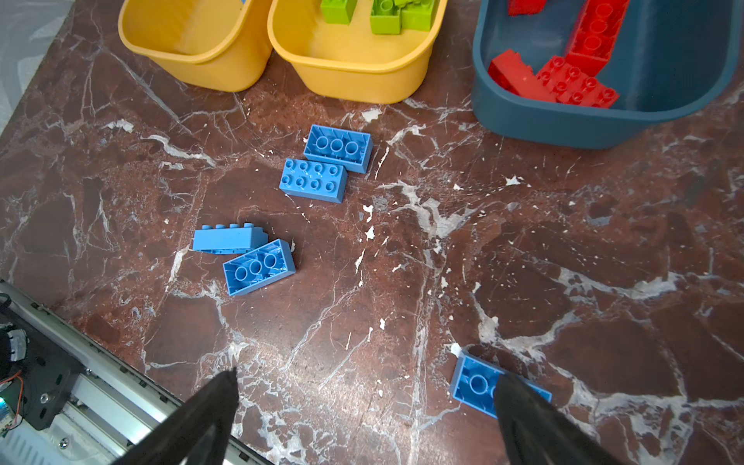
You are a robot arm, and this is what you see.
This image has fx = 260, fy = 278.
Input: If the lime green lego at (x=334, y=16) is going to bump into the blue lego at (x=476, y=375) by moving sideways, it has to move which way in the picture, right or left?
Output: right
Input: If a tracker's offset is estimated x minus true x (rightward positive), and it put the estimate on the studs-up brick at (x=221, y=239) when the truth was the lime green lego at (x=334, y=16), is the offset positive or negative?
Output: negative
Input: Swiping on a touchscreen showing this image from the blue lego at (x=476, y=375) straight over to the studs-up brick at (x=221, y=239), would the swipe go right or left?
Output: left
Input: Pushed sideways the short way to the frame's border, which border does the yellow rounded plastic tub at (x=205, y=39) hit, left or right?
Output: left
